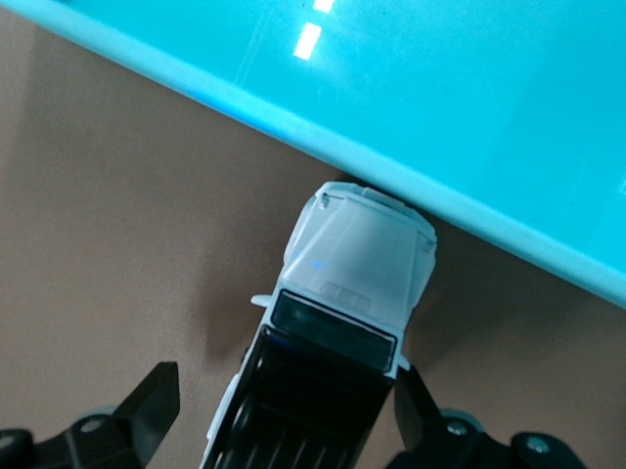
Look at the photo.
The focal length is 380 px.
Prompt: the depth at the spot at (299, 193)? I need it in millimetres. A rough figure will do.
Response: Approximately 157 millimetres.

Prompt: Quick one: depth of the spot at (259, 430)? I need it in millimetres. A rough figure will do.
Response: The camera is 113 millimetres from the spot at (259, 430).

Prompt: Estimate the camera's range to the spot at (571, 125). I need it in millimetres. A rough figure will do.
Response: 151 millimetres from the camera.

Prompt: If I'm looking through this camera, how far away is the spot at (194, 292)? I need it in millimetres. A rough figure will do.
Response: Maybe 163 millimetres.

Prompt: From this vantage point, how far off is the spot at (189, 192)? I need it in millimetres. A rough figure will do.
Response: The camera is 160 millimetres from the spot at (189, 192).

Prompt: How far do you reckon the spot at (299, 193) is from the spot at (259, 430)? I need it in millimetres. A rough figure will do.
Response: ~89 millimetres

